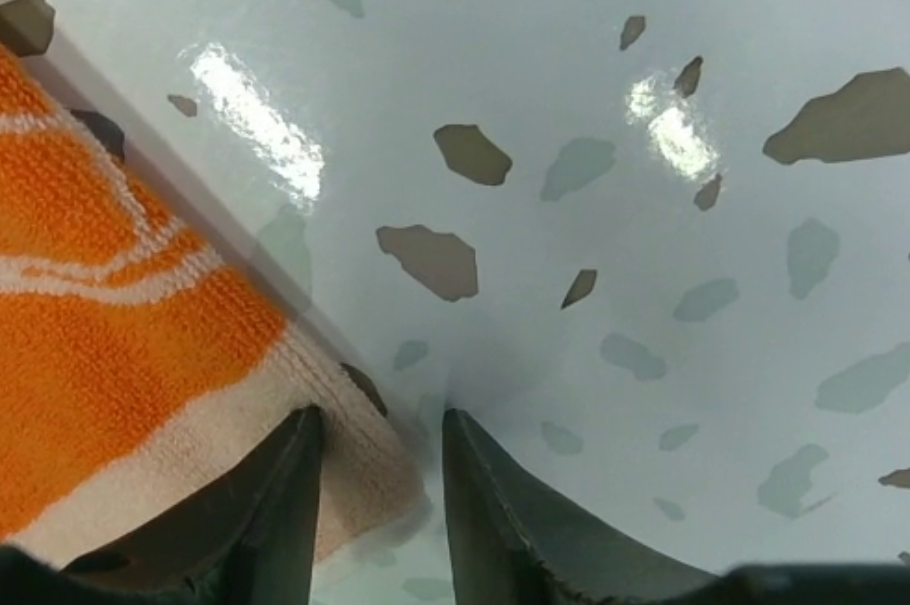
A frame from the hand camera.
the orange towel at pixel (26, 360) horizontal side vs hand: left
